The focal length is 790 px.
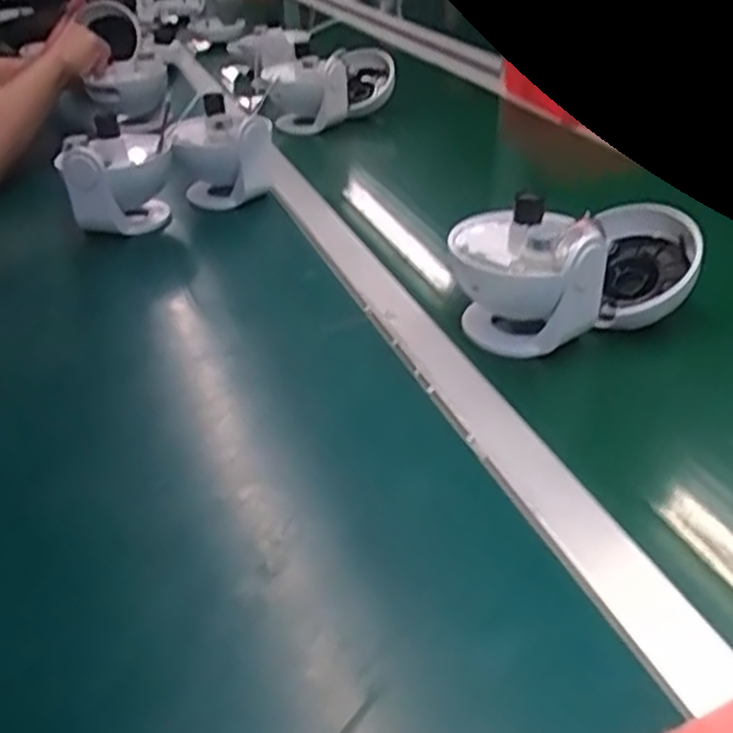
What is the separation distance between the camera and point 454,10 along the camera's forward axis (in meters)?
2.235

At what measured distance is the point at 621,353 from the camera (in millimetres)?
629

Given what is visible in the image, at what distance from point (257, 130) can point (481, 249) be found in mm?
344

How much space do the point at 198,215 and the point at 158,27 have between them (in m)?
0.733

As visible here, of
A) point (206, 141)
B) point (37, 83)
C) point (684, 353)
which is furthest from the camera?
point (37, 83)

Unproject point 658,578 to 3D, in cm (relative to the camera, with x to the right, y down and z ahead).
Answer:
(16.5, 12.0, 44.5)

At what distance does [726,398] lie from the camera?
642 mm

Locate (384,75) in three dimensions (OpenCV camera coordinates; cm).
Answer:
(2.6, -41.5, 112.0)

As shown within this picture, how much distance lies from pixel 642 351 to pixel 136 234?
0.515 meters

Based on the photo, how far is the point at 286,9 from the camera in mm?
2271

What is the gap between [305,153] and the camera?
111.5 centimetres

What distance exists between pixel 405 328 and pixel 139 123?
63.4cm

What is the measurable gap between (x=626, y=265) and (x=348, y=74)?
0.586 m

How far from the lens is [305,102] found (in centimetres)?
106.4

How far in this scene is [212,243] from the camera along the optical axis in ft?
2.807

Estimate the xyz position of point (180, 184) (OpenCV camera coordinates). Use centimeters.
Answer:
(-19.9, -19.6, 84.5)

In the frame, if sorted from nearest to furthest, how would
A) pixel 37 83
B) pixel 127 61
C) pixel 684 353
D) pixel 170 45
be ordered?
1. pixel 684 353
2. pixel 37 83
3. pixel 127 61
4. pixel 170 45

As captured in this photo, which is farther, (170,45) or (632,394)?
(170,45)

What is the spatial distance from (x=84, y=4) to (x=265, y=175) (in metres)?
0.472

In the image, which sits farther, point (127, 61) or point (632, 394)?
point (127, 61)

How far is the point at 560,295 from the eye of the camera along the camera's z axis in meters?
0.569

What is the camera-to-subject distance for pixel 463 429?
0.533 m
